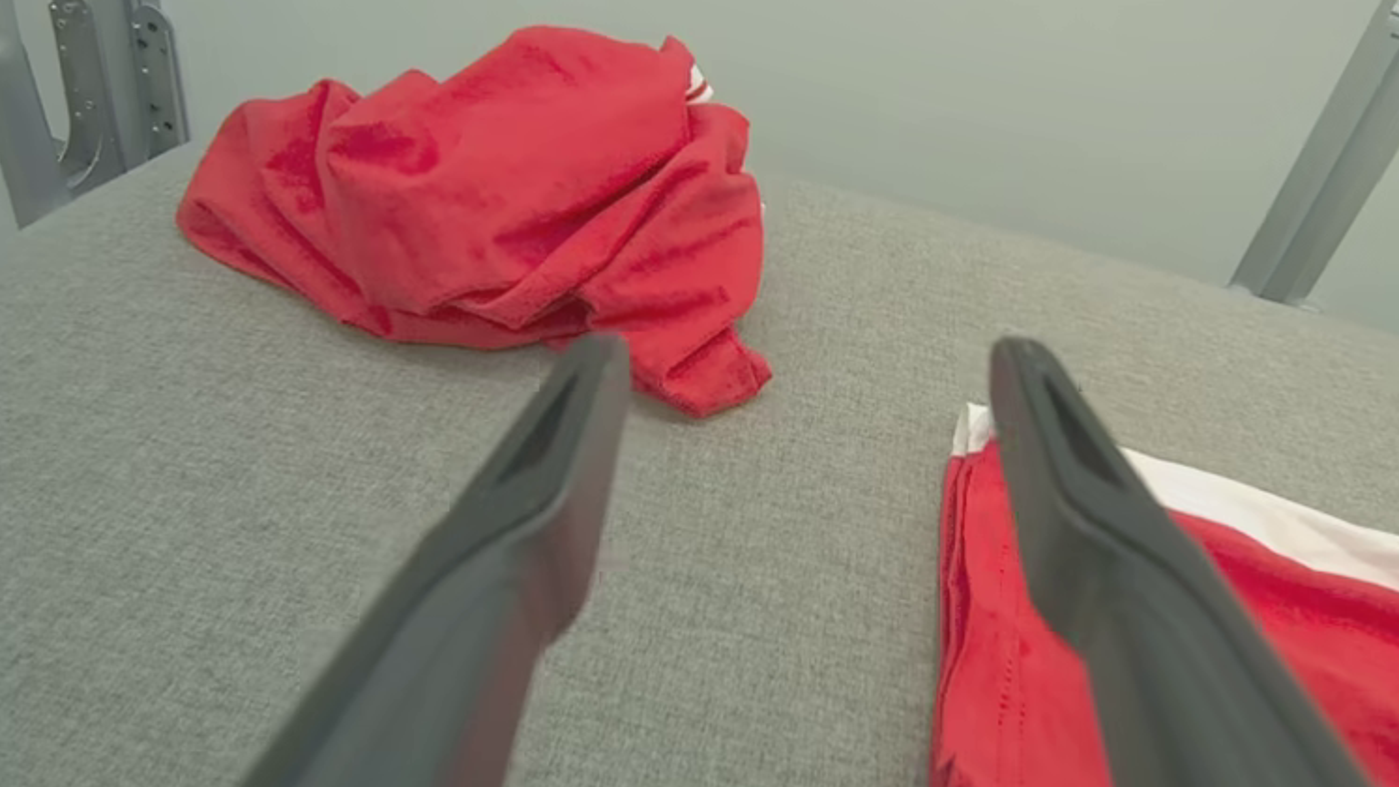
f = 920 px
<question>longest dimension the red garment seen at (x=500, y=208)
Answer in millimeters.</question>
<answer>Looks like 195 mm.</answer>
